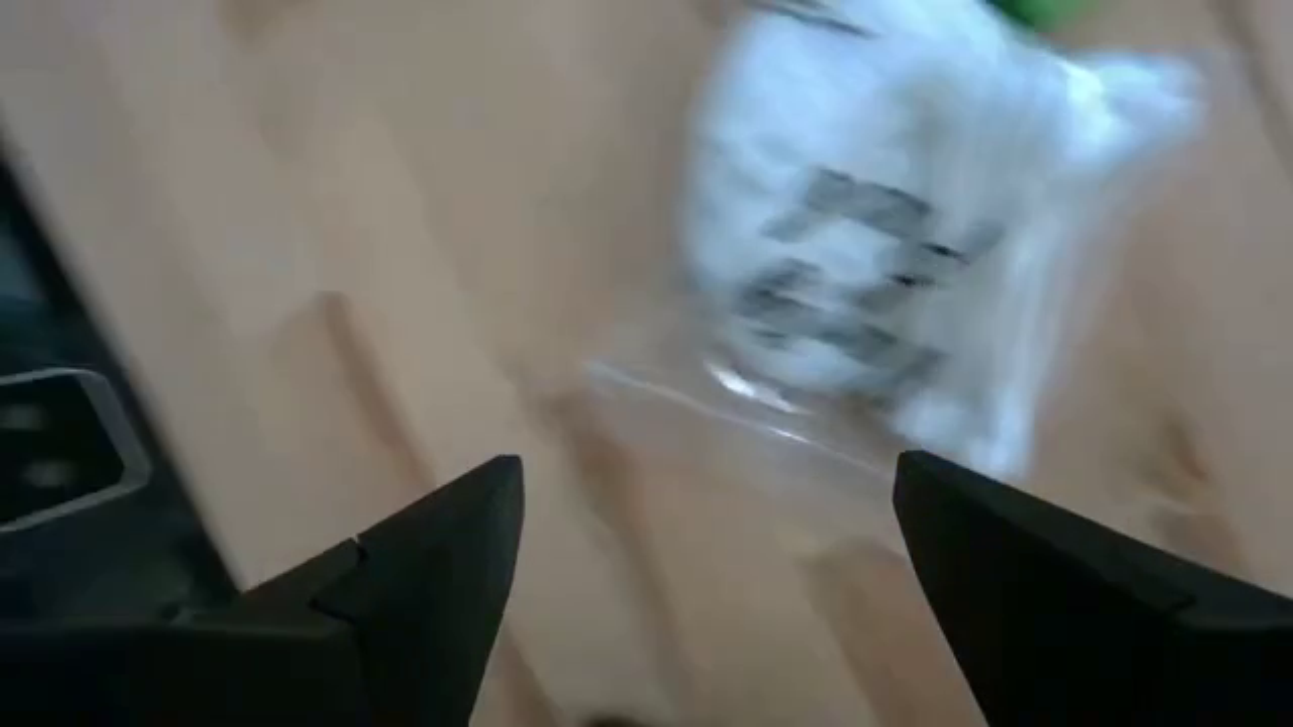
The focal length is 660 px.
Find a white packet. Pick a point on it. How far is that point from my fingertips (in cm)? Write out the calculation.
Where the fingertips would meet: pixel (722, 476), depth ≈ 10.9 cm
White packet: pixel (922, 152), depth ≈ 11.9 cm
Ahead = object depth - fingertip depth = 11.9 - 10.9 = 1.0 cm
Right of the fingertips ≈ 3.8 cm
Down from the fingertips ≈ -5.8 cm
Distance = √(ahead² + right² + down²) = √(1.0² + 3.8² + (-5.8)²) = 7.0 cm
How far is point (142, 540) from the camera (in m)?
0.218
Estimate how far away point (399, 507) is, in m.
0.197
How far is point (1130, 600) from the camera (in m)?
0.061
